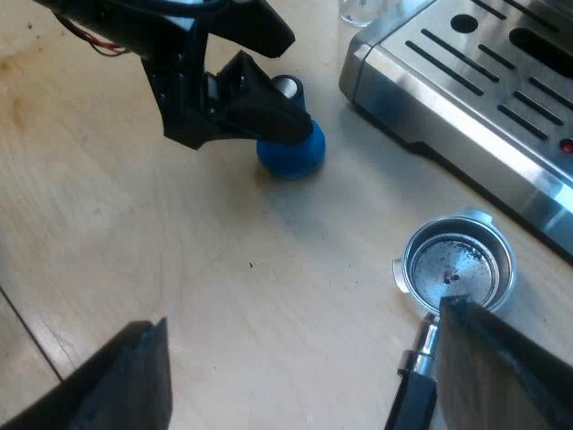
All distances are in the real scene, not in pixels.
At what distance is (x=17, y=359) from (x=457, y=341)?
339mm

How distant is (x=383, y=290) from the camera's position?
36.4 centimetres

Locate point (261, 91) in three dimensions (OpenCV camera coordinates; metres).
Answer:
(-0.013, -0.066, 0.299)

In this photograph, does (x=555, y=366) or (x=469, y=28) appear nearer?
(x=555, y=366)

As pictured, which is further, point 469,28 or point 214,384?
point 469,28

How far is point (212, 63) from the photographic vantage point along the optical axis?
475 millimetres

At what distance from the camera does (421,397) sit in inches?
11.71

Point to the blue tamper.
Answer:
[294, 150]

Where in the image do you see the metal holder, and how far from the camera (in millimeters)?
(458, 268), 318 millimeters

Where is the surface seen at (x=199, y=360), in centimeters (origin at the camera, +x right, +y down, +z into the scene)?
(-5.5, 9.2, 35.3)

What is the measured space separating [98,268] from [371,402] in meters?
0.205

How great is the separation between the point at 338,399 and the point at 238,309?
0.086 m

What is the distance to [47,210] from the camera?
41.8 centimetres

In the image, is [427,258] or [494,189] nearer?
[427,258]

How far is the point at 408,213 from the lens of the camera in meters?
0.390

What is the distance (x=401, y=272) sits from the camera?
1.024 ft

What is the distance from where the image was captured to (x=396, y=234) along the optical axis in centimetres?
38.3

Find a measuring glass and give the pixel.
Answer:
(362, 5)

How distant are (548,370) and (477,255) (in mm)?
247

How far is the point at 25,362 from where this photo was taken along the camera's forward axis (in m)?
0.363
